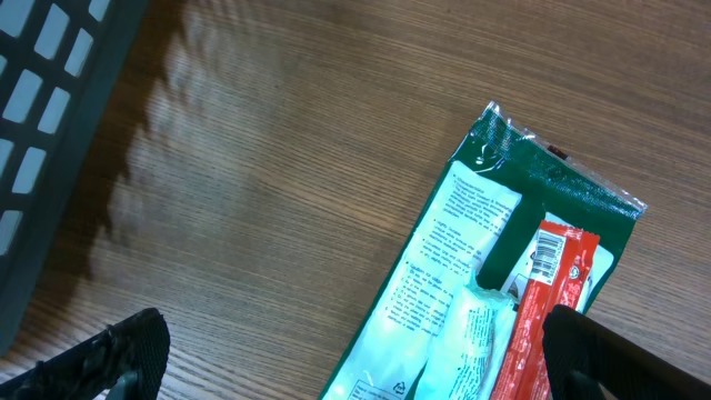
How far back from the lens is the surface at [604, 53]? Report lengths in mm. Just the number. 274
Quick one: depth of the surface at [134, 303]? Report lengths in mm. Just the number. 246
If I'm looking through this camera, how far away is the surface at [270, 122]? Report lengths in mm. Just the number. 261
